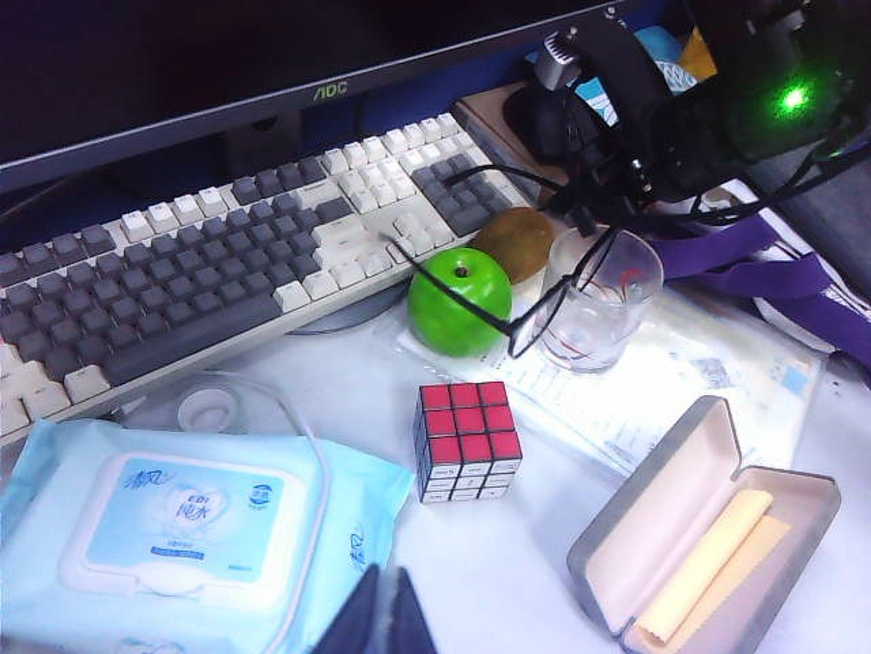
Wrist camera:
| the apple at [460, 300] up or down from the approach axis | down |
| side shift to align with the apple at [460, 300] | right 0.015 m |
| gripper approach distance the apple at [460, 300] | 0.323 m |
